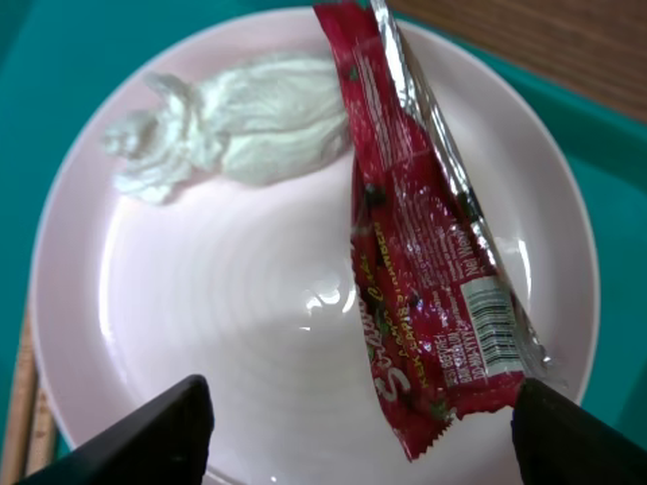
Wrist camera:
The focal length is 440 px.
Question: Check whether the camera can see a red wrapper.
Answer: Yes

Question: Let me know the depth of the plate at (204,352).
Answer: 16.6 centimeters

